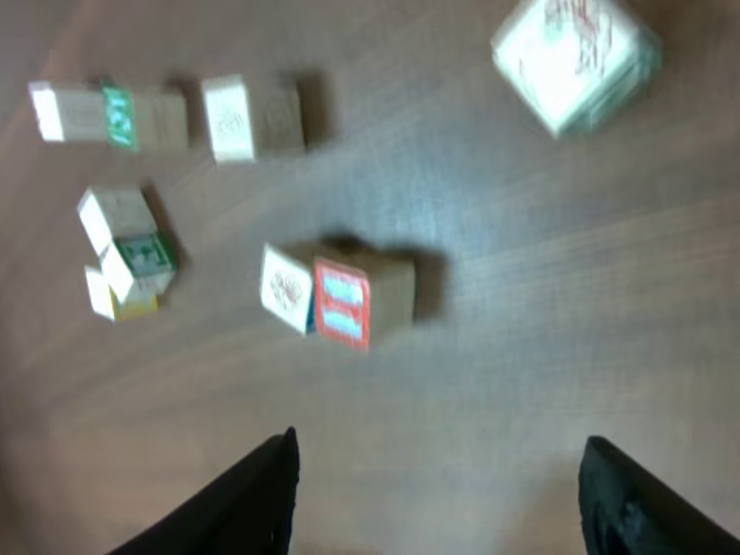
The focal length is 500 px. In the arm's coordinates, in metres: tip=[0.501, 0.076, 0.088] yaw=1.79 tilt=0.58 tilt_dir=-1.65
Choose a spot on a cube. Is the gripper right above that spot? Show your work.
Cube: pixel (250, 105)
Going straight down, the gripper lands at: (588, 314)
Error right in the image ≈ -0.141 m
Error up in the image ≈ 0.072 m
Image right, in the arm's axes = (cos(yaw), sin(yaw)) = (cos(1.79), sin(1.79)) = (-0.217, 0.976)
Image up, in the arm's axes = (-sin(yaw), cos(yaw)) = (-0.976, -0.217)
Move = error right × image right + error up × image up = -0.141 × (-0.217, 0.976) + 0.072 × (-0.976, -0.217) = (-0.040, -0.153) m
Goal = tip + move = (0.501, 0.076) + (-0.040, -0.153) = (0.461, -0.077) m
Distance to move = √((-0.040)² + (-0.153)²) = 0.158 m
Lined up (within 0.02 m)? 0.158 ≥ 0.02, so no
